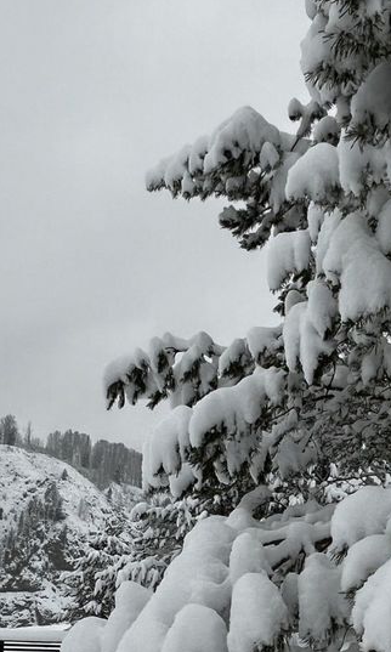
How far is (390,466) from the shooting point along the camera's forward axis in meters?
5.17

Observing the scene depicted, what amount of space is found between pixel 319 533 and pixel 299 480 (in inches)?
64.9

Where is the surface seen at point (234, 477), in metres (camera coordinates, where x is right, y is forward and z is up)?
(0.20, 3.58, -0.78)

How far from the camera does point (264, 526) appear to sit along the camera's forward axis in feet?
10.8

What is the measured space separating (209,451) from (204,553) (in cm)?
79

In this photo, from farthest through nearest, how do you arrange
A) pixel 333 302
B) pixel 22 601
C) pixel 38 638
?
pixel 22 601 > pixel 38 638 > pixel 333 302

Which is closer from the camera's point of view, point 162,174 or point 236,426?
point 236,426

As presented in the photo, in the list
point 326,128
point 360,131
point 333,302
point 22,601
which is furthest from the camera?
point 22,601

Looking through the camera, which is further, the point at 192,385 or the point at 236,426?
the point at 192,385

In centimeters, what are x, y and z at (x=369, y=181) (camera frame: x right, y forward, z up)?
(65, 267, 53)

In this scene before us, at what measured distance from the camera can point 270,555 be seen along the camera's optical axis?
2732mm

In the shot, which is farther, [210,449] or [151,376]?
[151,376]

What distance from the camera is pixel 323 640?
7.66 ft

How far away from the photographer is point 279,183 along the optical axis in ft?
13.8

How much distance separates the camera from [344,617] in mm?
2338

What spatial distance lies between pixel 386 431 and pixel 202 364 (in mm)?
1361

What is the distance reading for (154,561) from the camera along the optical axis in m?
5.16

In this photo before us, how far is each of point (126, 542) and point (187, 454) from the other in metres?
22.6

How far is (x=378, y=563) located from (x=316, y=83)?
63.8 inches

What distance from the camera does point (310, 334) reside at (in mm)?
2842

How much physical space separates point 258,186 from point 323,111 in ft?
1.92

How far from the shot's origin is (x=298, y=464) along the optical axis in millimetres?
4001

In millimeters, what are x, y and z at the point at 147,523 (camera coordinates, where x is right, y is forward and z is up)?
(-1340, 19340, -5483)
